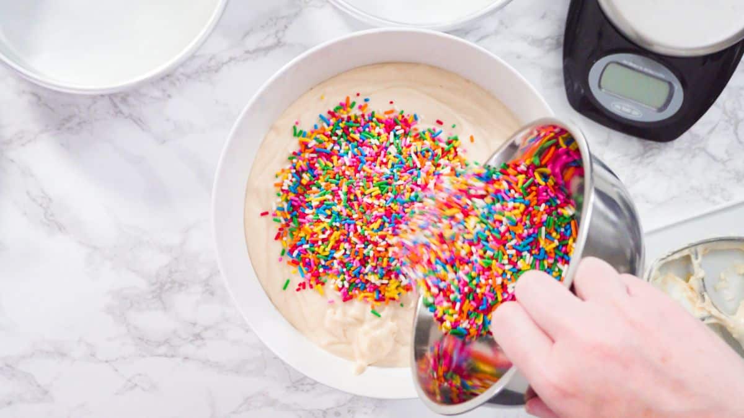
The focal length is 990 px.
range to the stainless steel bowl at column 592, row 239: 53.6 centimetres
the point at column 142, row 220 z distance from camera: 74.3 centimetres
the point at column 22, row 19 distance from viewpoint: 72.5 centimetres
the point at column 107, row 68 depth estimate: 73.0 centimetres
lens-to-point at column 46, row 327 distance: 75.8 centimetres
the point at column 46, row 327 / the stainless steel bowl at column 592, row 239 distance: 43.7 centimetres
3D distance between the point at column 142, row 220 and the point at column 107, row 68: 11.5 centimetres
